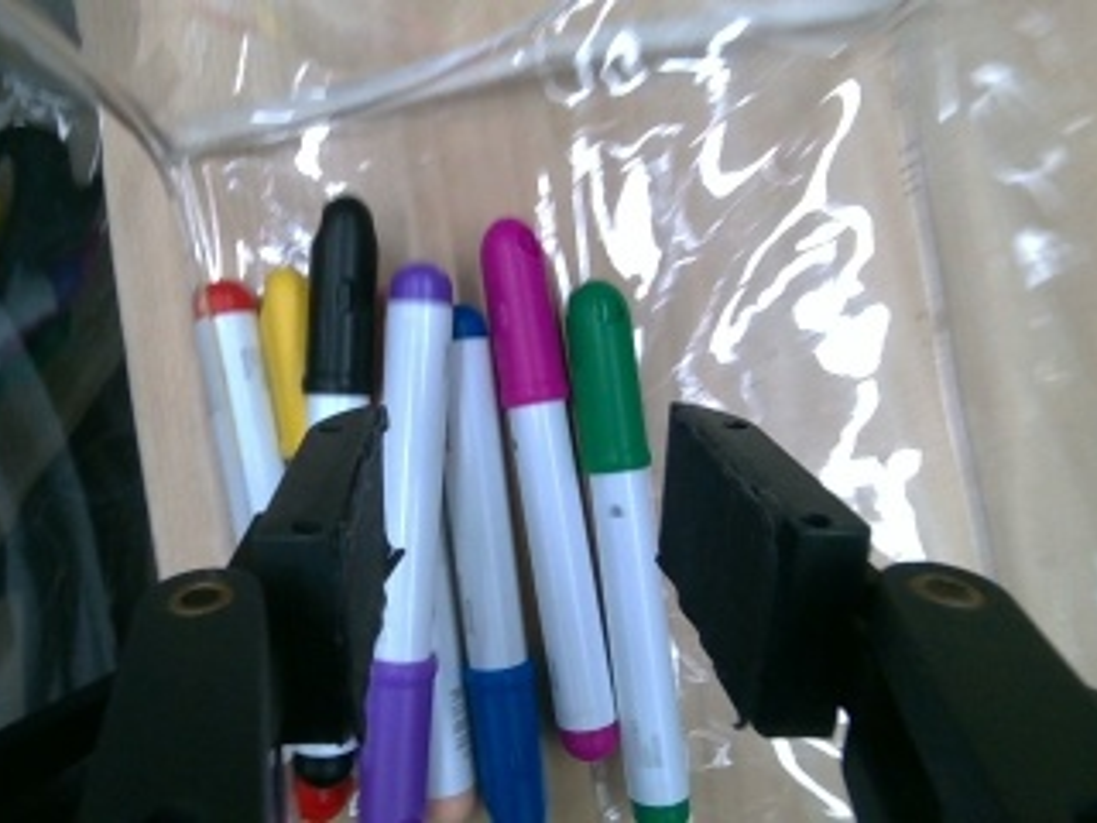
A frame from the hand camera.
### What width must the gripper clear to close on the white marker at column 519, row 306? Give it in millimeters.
13 millimeters

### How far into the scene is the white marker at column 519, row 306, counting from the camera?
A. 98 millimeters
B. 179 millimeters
B

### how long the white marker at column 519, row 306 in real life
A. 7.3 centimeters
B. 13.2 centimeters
B

